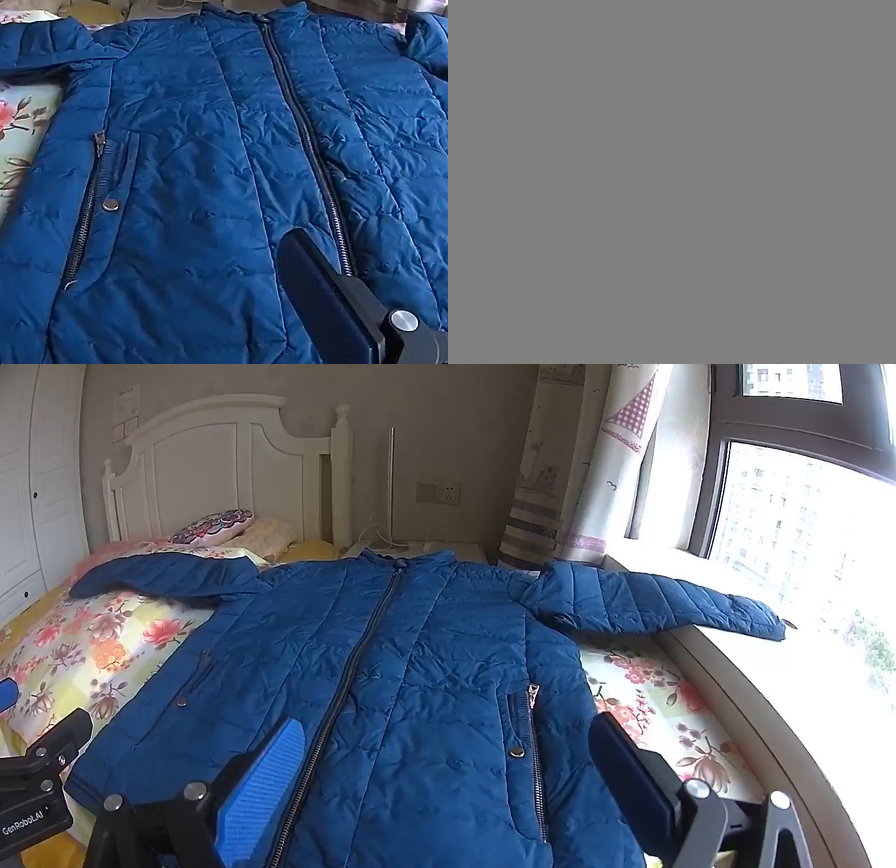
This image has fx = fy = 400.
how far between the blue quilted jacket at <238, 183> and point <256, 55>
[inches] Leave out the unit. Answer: 10.8
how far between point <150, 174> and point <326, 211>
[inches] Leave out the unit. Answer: 5.8
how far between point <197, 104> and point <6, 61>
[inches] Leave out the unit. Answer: 10.4
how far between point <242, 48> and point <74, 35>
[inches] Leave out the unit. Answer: 9.4
